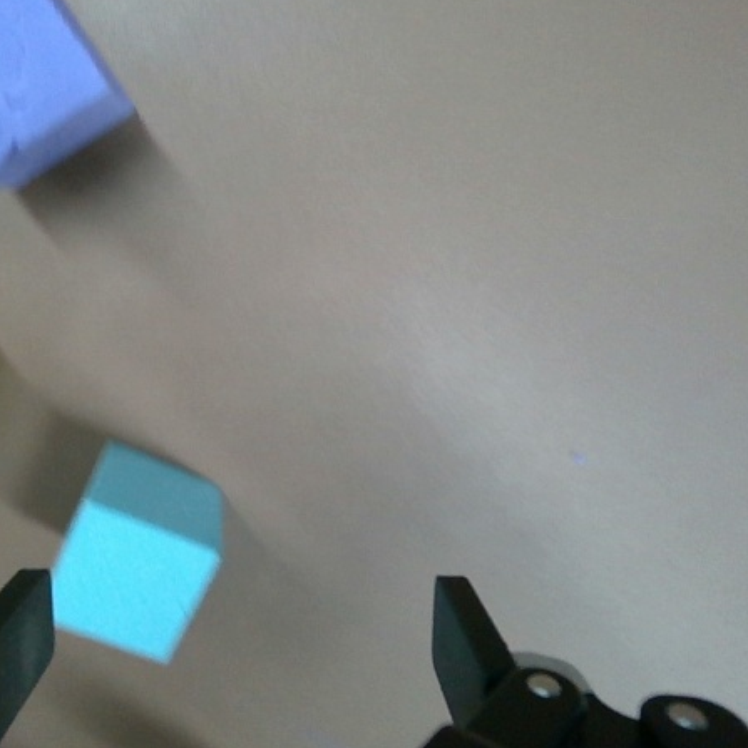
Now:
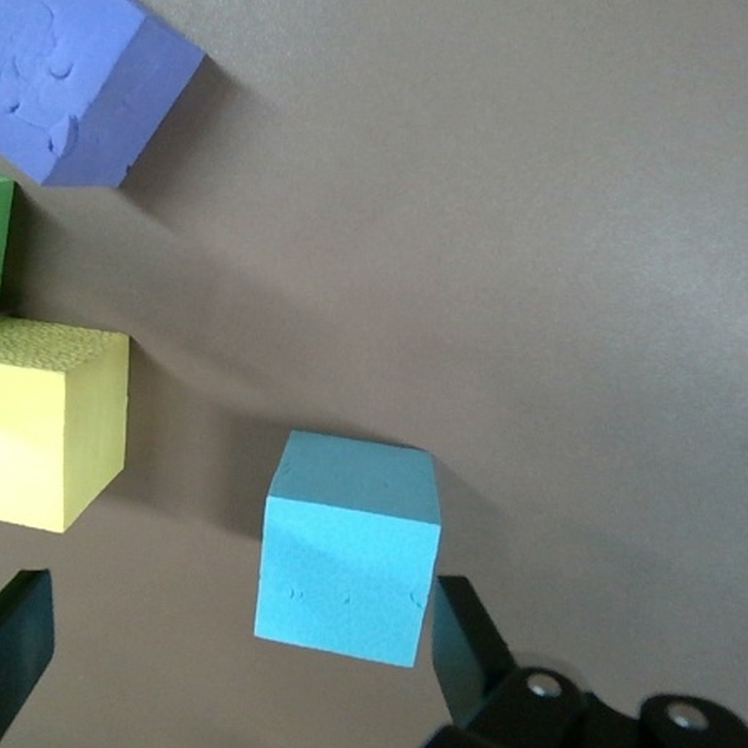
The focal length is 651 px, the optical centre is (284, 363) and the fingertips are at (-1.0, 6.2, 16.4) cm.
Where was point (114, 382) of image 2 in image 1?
out of view
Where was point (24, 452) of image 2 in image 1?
out of view
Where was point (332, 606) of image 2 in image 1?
[119, 604]
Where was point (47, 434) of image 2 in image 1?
out of view
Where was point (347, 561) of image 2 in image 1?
[139, 568]
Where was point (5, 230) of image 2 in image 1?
out of view
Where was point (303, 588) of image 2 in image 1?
[99, 585]
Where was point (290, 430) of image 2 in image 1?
[106, 440]
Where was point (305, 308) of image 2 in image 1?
[150, 341]
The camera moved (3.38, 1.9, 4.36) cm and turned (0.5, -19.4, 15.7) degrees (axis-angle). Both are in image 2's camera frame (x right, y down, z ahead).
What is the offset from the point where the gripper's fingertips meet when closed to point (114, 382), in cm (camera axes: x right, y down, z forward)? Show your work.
Match in image 1: out of view, so can't triangulate
Depth by eye ≈ 26.9 cm
Right of the camera = (x - centre x) · depth / focal length = (114 - 284) · 26.9 / 651 = -7.0 cm
Down from the camera = (y - centre y) · depth / focal length = (382 - 363) · 26.9 / 651 = 0.8 cm
From the fingertips = (right, down, depth) - fingertips = (-7.0, 0.8, 26.9) - (-1.0, 6.2, 16.4) = (-6.0, -5.4, 10.5) cm
Would the fingertips close on that exact spot? no
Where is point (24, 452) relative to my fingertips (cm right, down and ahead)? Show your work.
Match in image 1: out of view, so can't triangulate
Depth by eye ≈ 23.4 cm
Right of the camera = (x - centre x) · depth / focal length = (24 - 284) · 23.4 / 651 = -9.3 cm
Down from the camera = (y - centre y) · depth / focal length = (452 - 363) · 23.4 / 651 = 3.2 cm
From the fingertips = (right, down, depth) - fingertips = (-9.3, 3.2, 23.4) - (-1.0, 6.2, 16.4) = (-8.3, -3.0, 7.0) cm
Would the fingertips close on that exact spot? no
